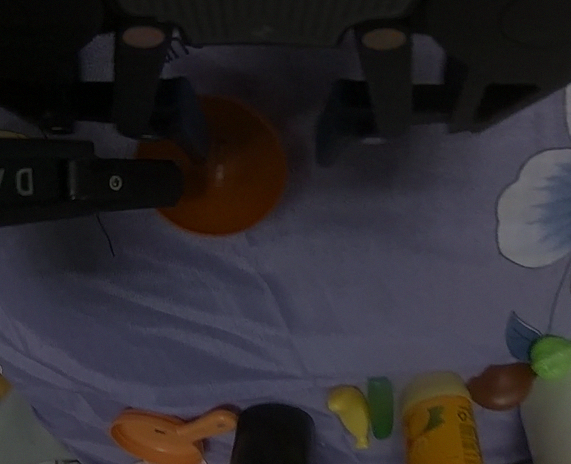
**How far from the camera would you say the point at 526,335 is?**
25.0 cm

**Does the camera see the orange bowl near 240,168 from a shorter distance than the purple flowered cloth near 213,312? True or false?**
True

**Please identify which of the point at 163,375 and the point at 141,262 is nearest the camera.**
The point at 141,262

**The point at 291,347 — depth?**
27.0 cm

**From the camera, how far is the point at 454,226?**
21.4 cm

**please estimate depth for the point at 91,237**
23.6 cm

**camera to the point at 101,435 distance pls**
37.2 cm

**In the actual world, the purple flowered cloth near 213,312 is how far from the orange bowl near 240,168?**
12.2 cm

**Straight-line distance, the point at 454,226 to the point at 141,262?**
18.7 cm

